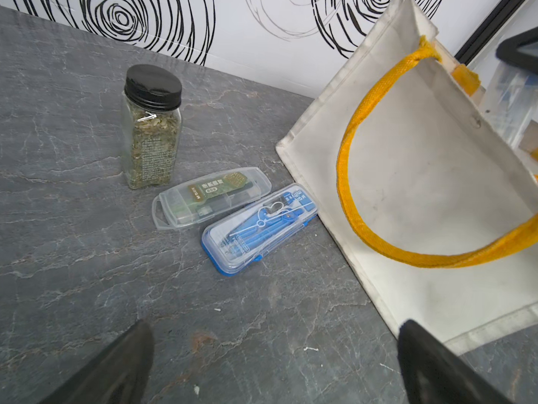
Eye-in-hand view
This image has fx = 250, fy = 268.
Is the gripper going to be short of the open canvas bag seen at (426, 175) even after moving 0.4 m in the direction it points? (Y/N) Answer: N
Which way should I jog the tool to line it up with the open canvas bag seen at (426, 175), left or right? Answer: Right
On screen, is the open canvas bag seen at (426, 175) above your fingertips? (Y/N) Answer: Y
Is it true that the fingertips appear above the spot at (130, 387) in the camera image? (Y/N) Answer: Y
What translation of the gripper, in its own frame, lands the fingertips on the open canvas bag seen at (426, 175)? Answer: 0.166 m to the right, then 0.031 m down, then 0.192 m forward
